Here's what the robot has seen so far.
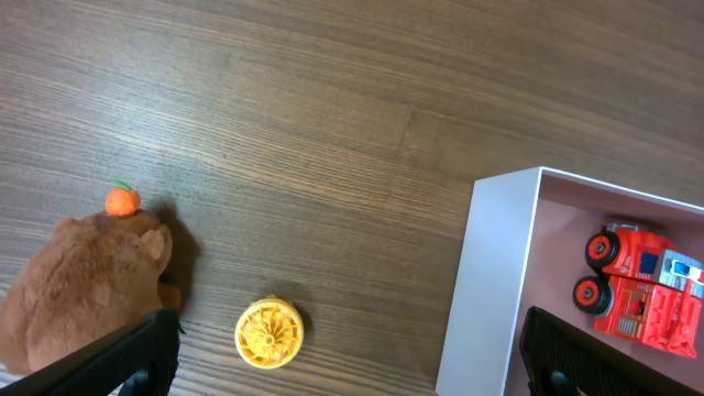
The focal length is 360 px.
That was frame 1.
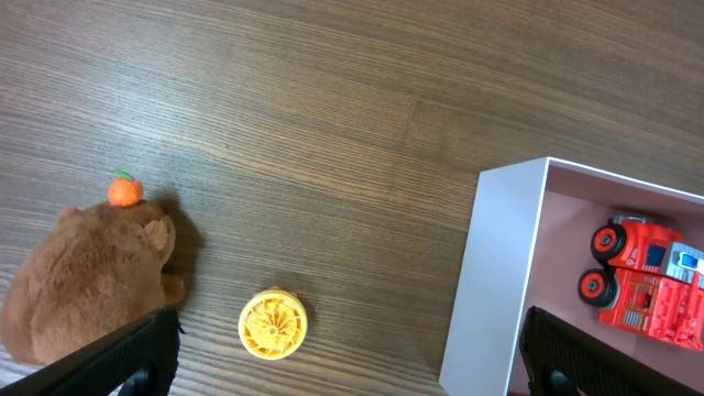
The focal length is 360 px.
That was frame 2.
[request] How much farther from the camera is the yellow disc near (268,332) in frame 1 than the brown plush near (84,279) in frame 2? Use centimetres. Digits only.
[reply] 6.6
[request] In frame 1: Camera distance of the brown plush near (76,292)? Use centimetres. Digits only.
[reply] 20.0
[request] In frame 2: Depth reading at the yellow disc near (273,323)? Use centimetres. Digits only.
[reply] 26.7
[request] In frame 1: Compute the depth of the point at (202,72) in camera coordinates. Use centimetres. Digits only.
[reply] 30.0
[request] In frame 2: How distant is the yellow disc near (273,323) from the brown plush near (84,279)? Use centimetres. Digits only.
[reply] 12.4
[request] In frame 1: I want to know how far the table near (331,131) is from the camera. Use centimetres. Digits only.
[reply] 31.2
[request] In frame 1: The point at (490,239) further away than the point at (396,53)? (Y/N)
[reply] N
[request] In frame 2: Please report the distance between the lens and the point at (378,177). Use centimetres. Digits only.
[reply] 31.1
